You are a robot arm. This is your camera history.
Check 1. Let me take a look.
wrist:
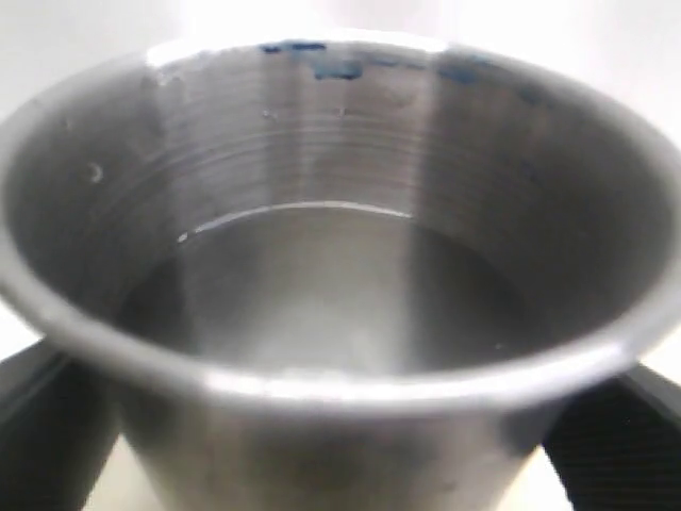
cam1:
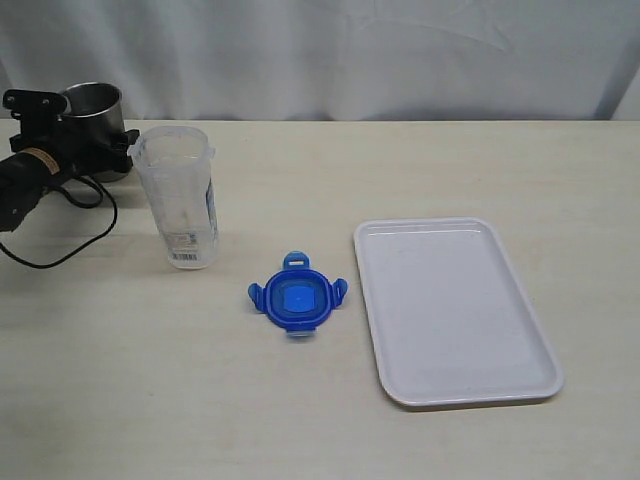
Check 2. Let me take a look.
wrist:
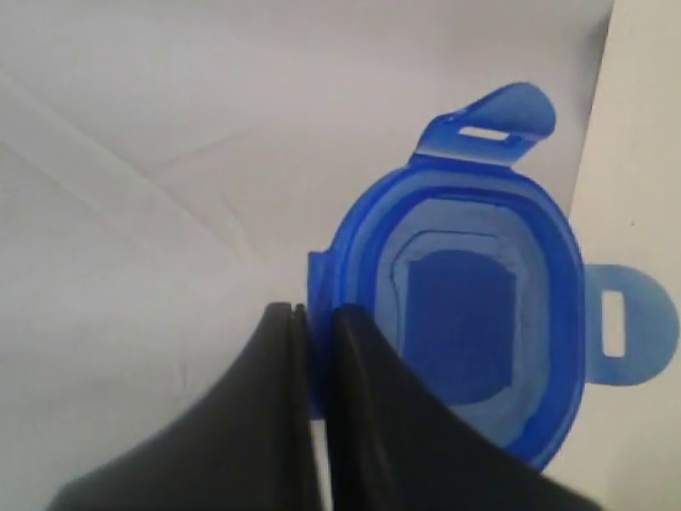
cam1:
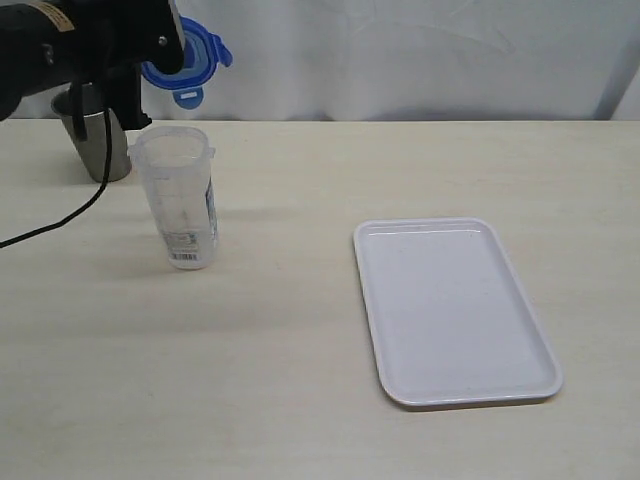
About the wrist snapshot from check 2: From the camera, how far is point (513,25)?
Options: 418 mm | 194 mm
418 mm
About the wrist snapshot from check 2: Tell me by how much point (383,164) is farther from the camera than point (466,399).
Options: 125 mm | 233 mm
233 mm
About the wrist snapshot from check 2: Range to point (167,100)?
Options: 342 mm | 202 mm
342 mm
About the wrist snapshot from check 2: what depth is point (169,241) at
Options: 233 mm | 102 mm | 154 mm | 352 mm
352 mm
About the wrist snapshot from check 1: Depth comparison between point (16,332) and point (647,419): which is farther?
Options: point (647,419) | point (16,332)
point (16,332)
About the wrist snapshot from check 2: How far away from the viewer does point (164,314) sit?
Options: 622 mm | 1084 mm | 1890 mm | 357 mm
357 mm
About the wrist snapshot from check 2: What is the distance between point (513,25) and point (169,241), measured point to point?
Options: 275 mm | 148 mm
275 mm
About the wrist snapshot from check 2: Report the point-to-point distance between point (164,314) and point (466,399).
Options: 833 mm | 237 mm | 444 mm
237 mm
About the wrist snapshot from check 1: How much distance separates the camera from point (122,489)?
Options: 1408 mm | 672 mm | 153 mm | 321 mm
153 mm
